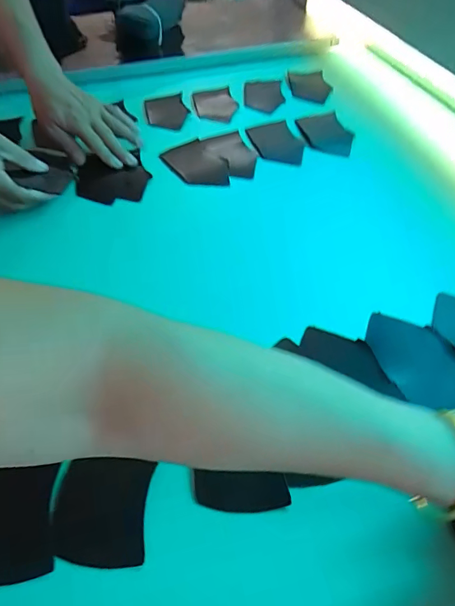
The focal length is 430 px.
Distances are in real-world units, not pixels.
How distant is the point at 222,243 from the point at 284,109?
0.286 metres

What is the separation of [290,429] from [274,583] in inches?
6.23

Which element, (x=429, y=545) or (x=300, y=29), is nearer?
(x=429, y=545)

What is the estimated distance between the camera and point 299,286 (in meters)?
0.774

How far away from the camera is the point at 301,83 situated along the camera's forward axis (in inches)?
34.96

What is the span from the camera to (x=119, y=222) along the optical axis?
0.643m

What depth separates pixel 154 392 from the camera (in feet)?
0.624

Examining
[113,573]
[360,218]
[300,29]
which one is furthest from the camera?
[300,29]

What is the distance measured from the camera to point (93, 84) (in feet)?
2.967

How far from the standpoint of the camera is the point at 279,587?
300 millimetres

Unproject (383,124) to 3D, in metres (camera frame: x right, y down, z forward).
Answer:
(0.263, -0.301, 0.723)

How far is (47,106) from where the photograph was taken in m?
0.647

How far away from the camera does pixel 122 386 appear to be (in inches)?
7.26

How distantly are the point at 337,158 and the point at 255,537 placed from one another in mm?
555

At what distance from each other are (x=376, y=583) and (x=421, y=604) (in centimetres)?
2.9

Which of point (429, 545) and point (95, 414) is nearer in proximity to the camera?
point (95, 414)

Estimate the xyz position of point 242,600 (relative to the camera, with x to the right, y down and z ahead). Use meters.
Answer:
(0.011, 0.205, 0.296)

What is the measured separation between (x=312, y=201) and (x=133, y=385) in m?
0.575

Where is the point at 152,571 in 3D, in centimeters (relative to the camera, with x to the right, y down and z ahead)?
(-5.3, 19.1, 30.6)

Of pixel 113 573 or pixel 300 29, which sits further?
pixel 300 29

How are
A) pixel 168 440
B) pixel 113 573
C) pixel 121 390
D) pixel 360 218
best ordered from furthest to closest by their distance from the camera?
pixel 360 218
pixel 113 573
pixel 168 440
pixel 121 390

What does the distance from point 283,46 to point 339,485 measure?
3.095ft

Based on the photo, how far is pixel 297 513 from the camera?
327mm
